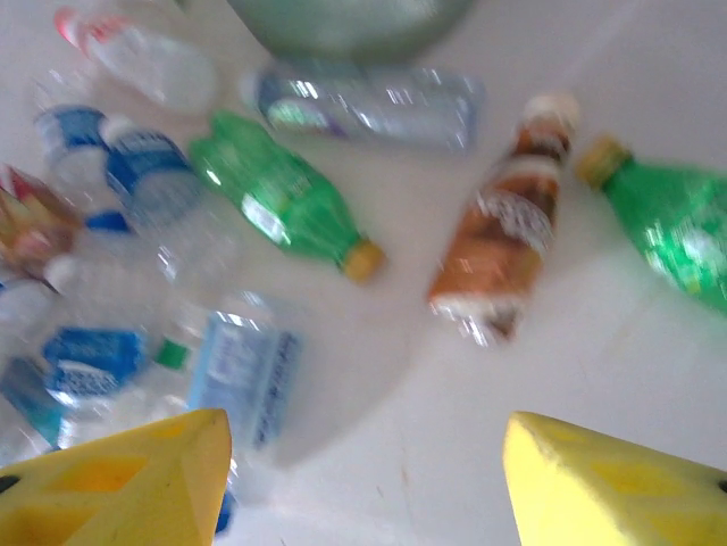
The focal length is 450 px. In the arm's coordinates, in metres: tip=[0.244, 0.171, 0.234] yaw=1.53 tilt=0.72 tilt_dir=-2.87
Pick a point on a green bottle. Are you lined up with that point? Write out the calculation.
Green bottle: at (670, 209)
Going straight down, the gripper lands at: (449, 390)
Gap right in the picture: about 0.123 m
Gap up in the picture: about 0.096 m
Picture right, in the arm's axes = (cos(yaw), sin(yaw)) = (cos(1.53), sin(1.53)) = (0.041, 0.999)
Picture up, in the arm's axes = (-sin(yaw), cos(yaw)) = (-0.999, 0.041)
Move = gap right * picture right + gap up * picture up = 0.123 * (0.041, 0.999) + 0.096 * (-0.999, 0.041) = (-0.091, 0.127) m
Target = tip + move = (0.244, 0.171) + (-0.091, 0.127) = (0.153, 0.298) m
Length of the move = sqrt((-0.091)^2 + 0.127^2) = 0.156 m
Lined up (within 0.02 m)? 0.156 >= 0.02, so no
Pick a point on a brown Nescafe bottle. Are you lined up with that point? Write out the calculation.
Brown Nescafe bottle: at (481, 289)
Going straight down, the gripper lands at: (449, 390)
Gap right in the picture: about 0.024 m
Gap up in the picture: about 0.056 m
Picture right, in the arm's axes = (cos(yaw), sin(yaw)) = (cos(1.53), sin(1.53)) = (0.041, 0.999)
Picture up, in the arm's axes = (-sin(yaw), cos(yaw)) = (-0.999, 0.041)
Move = gap right * picture right + gap up * picture up = 0.024 * (0.041, 0.999) + 0.056 * (-0.999, 0.041) = (-0.055, 0.026) m
Target = tip + move = (0.244, 0.171) + (-0.055, 0.026) = (0.189, 0.197) m
Length of the move = sqrt((-0.055)^2 + 0.026^2) = 0.061 m
Lined up (within 0.02 m)? 0.061 >= 0.02, so no
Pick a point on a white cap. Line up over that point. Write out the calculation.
White cap: at (248, 82)
Going straight down, the gripper lands at: (449, 390)
Gap right in the picture: about -0.140 m
Gap up in the picture: about 0.223 m
Picture right, in the arm's axes = (cos(yaw), sin(yaw)) = (cos(1.53), sin(1.53)) = (0.041, 0.999)
Picture up, in the arm's axes = (-sin(yaw), cos(yaw)) = (-0.999, 0.041)
Move = gap right * picture right + gap up * picture up = -0.140 * (0.041, 0.999) + 0.223 * (-0.999, 0.041) = (-0.229, -0.131) m
Target = tip + move = (0.244, 0.171) + (-0.229, -0.131) = (0.015, 0.040) m
Length of the move = sqrt((-0.229)^2 + (-0.131)^2) = 0.264 m
Lined up before moving (within 0.02 m)? 0.264 >= 0.02, so no
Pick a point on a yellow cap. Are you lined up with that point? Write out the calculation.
Yellow cap: at (596, 165)
Going straight down, the gripper lands at: (449, 390)
Gap right in the picture: about 0.093 m
Gap up in the picture: about 0.131 m
Picture right, in the arm's axes = (cos(yaw), sin(yaw)) = (cos(1.53), sin(1.53)) = (0.041, 0.999)
Picture up, in the arm's axes = (-sin(yaw), cos(yaw)) = (-0.999, 0.041)
Move = gap right * picture right + gap up * picture up = 0.093 * (0.041, 0.999) + 0.131 * (-0.999, 0.041) = (-0.127, 0.098) m
Target = tip + move = (0.244, 0.171) + (-0.127, 0.098) = (0.117, 0.269) m
Length of the move = sqrt((-0.127)^2 + 0.098^2) = 0.160 m
Lined up (within 0.02 m)? 0.160 >= 0.02, so no
